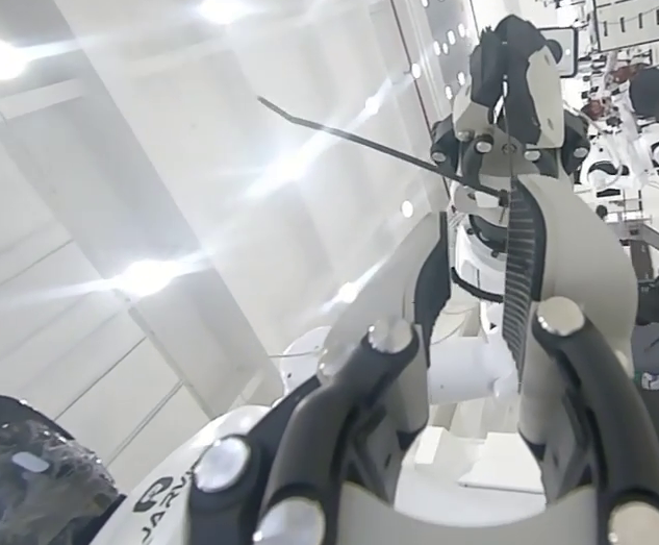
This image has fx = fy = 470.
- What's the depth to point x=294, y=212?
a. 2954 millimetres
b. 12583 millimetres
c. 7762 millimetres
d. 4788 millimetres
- c. 7762 millimetres
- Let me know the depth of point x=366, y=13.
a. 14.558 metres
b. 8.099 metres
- b. 8.099 metres
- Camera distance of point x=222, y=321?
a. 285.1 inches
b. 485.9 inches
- a. 285.1 inches
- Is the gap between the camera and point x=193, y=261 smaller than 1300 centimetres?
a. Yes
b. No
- a. Yes
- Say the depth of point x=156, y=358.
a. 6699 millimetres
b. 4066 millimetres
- a. 6699 millimetres
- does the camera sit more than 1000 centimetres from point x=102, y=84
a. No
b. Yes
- a. No
